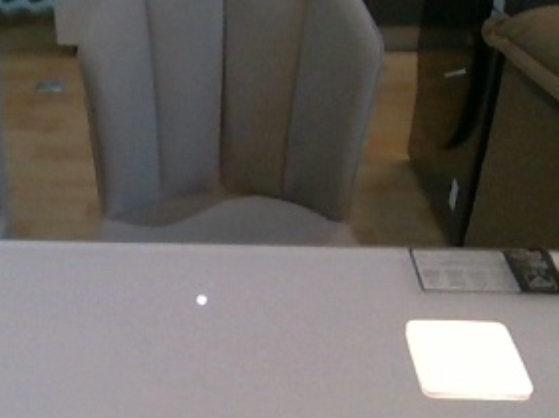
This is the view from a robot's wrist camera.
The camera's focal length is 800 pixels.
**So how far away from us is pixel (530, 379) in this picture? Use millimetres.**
I'd say 679 mm.

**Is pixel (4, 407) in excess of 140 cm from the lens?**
no

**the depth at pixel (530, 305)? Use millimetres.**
Approximately 777 mm.

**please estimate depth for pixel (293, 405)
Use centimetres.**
Its depth is about 62.5 cm.

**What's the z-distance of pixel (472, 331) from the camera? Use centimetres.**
73.0 cm, roughly.

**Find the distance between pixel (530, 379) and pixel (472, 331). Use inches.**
Close to 2.7 in.

